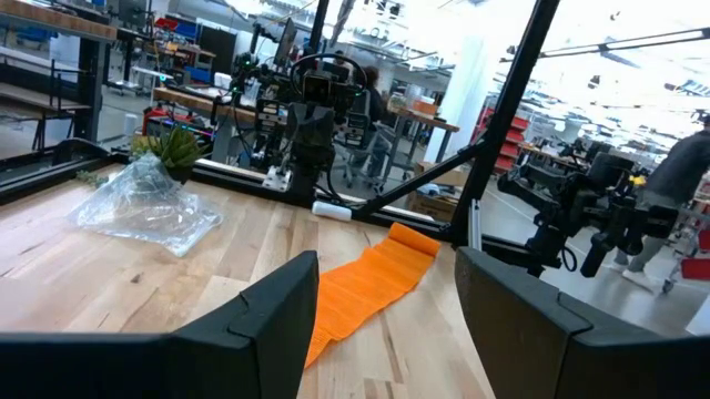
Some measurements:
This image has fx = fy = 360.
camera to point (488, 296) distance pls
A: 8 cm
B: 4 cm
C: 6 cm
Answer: A
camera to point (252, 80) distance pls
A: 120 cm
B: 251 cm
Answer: B
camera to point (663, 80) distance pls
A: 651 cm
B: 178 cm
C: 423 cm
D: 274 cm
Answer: C
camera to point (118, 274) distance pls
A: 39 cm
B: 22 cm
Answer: A
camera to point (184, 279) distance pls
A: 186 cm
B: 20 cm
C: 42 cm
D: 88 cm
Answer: C
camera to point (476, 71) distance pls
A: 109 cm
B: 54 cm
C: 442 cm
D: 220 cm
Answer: C
